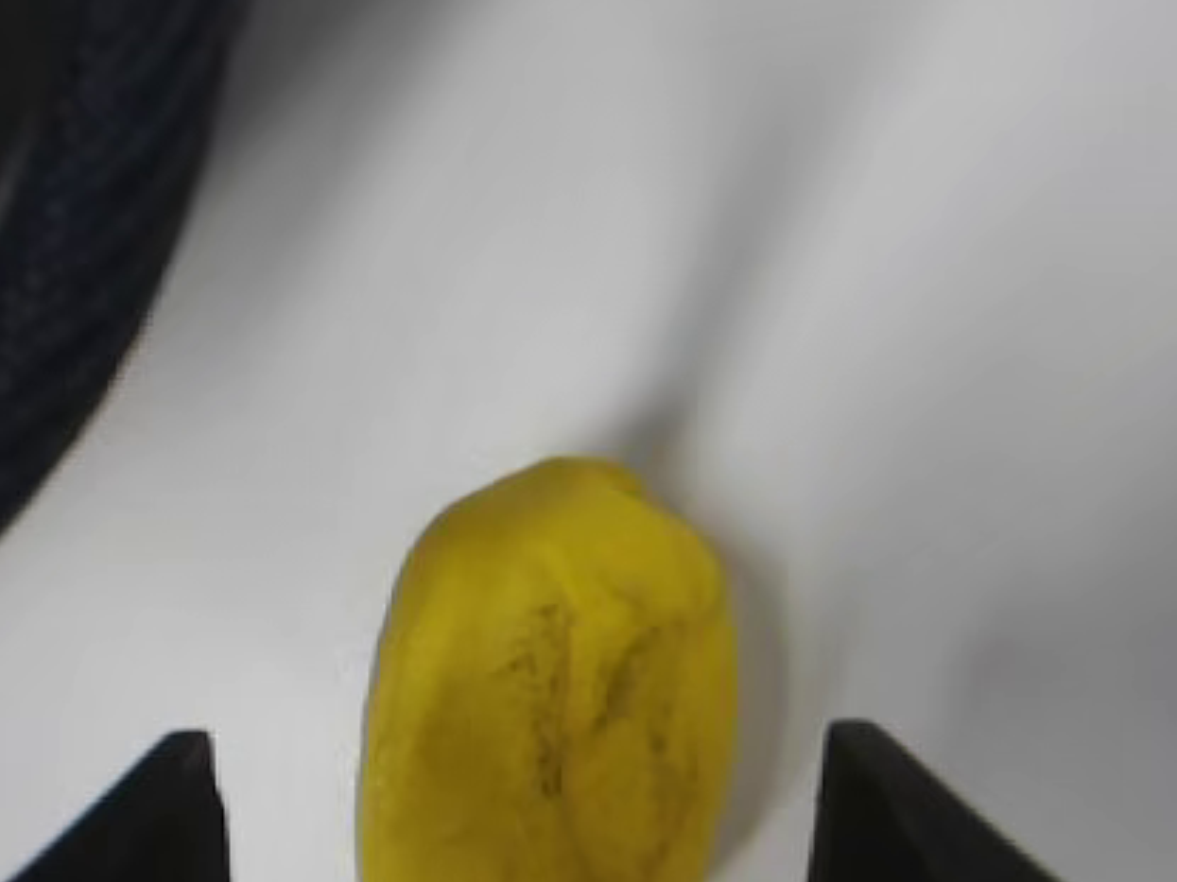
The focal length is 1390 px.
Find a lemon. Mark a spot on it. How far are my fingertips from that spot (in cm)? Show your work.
Where the fingertips would meet: pixel (508, 821), depth ≈ 12.1 cm
Lemon: pixel (551, 721), depth ≈ 14.5 cm
Forward = object depth - fingertip depth = 14.5 - 12.1 = 2.4 cm
Right of the fingertips ≈ 0.4 cm
Down from the fingertips ≈ -0.5 cm
Total distance = √(forward² + right² + down²) = √(2.4² + 0.4² + (-0.5)²) = 2.5 cm
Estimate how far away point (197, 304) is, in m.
0.21
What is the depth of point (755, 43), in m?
0.19
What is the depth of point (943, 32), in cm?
18.9
